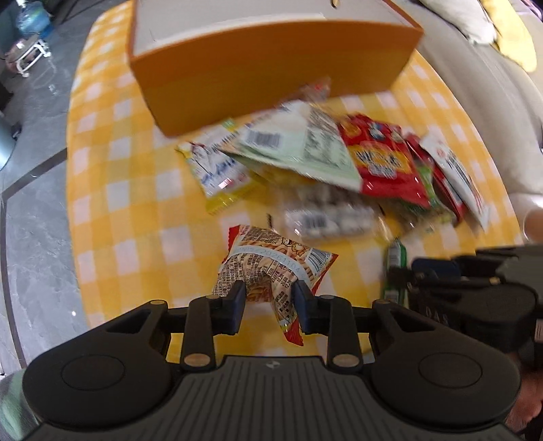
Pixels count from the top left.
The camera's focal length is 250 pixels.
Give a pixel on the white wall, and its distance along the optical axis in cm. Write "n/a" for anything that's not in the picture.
n/a
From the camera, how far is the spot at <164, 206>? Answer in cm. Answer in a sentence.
I'd say 22.7 cm.
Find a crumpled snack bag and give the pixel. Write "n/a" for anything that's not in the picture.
<272, 263>
